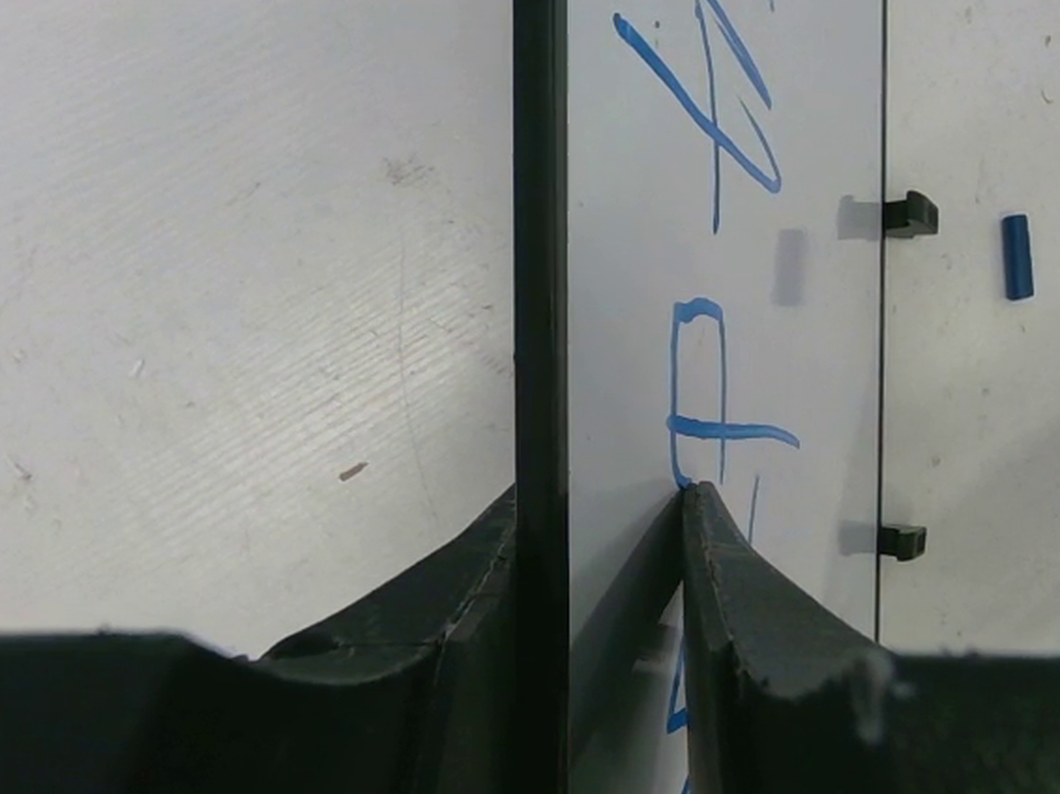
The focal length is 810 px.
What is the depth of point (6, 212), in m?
0.313
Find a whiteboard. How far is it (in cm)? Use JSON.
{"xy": [721, 42], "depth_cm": 16.2}
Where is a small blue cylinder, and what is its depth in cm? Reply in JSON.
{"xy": [1014, 225], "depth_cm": 39.8}
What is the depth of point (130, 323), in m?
0.323
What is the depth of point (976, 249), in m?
0.401
